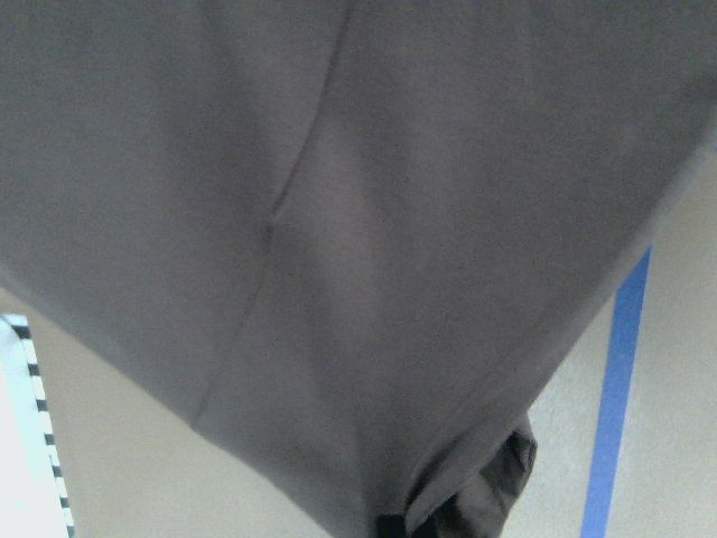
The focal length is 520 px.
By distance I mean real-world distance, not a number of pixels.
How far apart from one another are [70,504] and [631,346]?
11.51 inches

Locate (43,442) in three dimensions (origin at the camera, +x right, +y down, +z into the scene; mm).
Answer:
(-165, 91, 268)

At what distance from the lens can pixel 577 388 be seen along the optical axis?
0.716 feet

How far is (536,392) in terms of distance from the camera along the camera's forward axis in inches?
7.39

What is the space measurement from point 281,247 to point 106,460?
161 mm

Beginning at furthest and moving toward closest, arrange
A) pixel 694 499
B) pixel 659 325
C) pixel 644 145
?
pixel 694 499 > pixel 659 325 > pixel 644 145

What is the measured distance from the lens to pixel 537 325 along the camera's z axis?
7.51 inches

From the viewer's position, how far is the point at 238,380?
20.7cm

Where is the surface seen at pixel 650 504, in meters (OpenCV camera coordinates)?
(0.130, 0.106, 0.230)

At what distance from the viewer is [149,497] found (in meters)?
0.270

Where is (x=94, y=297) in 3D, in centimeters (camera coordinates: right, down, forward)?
(-11.2, 1.3, 21.9)

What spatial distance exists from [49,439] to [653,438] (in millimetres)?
291

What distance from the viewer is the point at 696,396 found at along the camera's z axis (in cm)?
21.2

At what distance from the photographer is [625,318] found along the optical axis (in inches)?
8.14

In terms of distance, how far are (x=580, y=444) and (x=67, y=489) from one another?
26.1 cm

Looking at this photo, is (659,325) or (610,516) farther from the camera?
(610,516)

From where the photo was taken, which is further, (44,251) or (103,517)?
(103,517)

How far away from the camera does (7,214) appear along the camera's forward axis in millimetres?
215

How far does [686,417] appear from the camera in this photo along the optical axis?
216 mm

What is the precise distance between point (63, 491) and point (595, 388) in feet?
0.898

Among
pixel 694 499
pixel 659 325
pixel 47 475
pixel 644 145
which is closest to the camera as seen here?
pixel 644 145

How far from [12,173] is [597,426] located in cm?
26.8

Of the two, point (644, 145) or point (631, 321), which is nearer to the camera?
point (644, 145)
